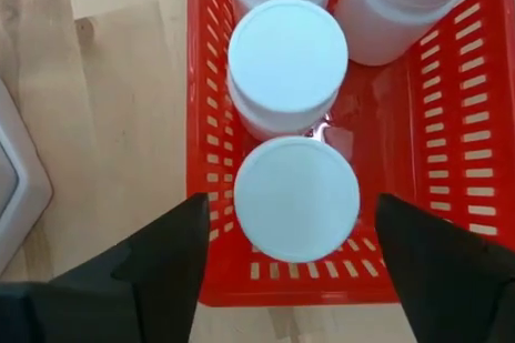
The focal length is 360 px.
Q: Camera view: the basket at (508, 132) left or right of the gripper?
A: Right
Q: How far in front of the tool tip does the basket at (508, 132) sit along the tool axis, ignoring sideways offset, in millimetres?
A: 22 millimetres
